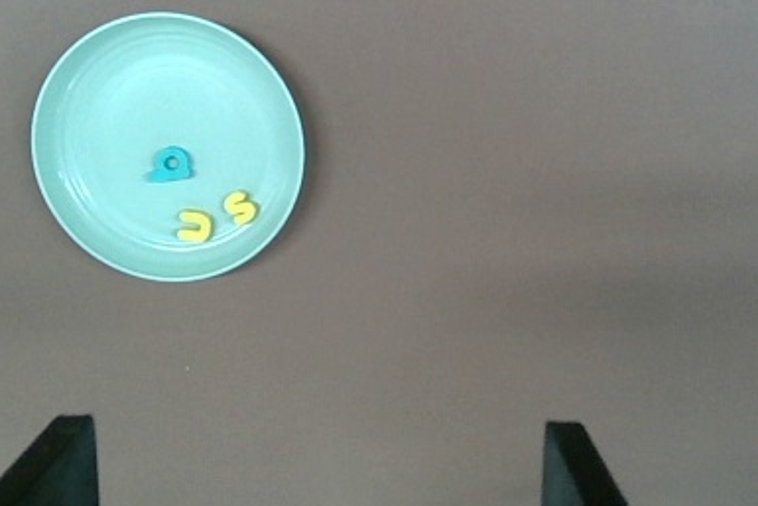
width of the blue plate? 19.8 centimeters or so.
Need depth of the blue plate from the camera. 56.3 centimeters.
